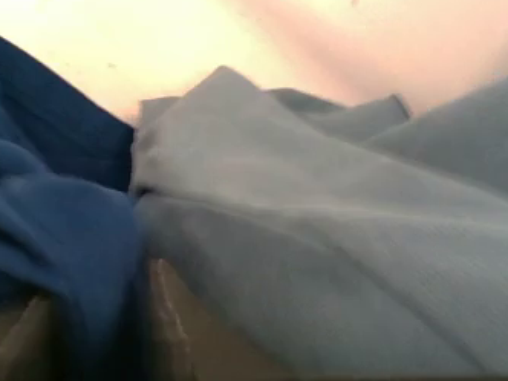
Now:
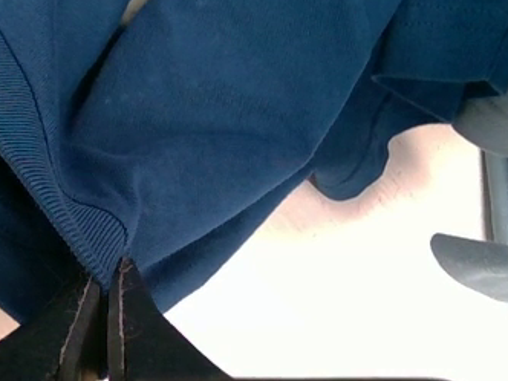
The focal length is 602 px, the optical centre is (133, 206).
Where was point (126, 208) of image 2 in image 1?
moved
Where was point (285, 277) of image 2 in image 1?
out of view
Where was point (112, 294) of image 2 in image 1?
on the gripper
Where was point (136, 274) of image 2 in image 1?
on the gripper
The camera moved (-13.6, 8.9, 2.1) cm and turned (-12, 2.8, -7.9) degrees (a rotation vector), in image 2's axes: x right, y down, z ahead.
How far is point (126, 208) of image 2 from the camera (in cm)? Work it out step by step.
Match in image 1: it moved, so can't triangulate
Depth by eye ≈ 15.3 cm
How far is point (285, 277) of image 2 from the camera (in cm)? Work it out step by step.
Match in image 1: out of view, so can't triangulate
Depth by eye ≈ 27.2 cm
